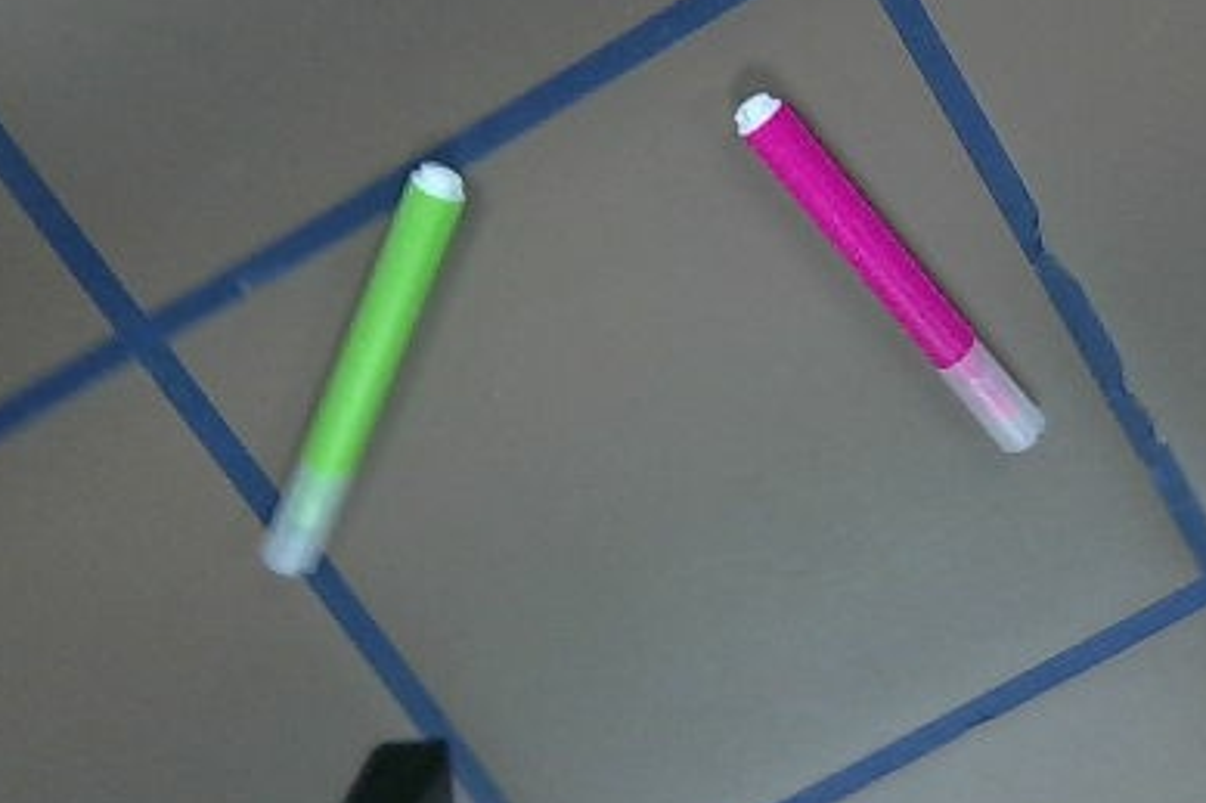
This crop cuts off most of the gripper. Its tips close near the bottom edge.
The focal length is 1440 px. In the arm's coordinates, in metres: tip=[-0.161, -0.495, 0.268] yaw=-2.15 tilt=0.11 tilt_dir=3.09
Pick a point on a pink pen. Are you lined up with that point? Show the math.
Pink pen: pixel (776, 131)
Going straight down, the gripper lands at: (771, 263)
Gap right in the image ≈ 0.002 m
Gap up in the image ≈ 0.041 m
Image right, in the arm's axes = (cos(yaw), sin(yaw)) = (cos(-2.15), sin(-2.15)) = (-0.547, -0.837)
Image up, in the arm's axes = (-sin(yaw), cos(yaw)) = (0.837, -0.547)
Move = gap right × image right + gap up × image up = 0.002 × (-0.547, -0.837) + 0.041 × (0.837, -0.547) = (0.033, -0.024) m
Target = tip + move = (-0.161, -0.495) + (0.033, -0.024) = (-0.128, -0.519) m
Length of the move = √(0.033² + (-0.024)²) = 0.041 m
Lined up (within 0.02 m)? 0.041 ≥ 0.02, so no
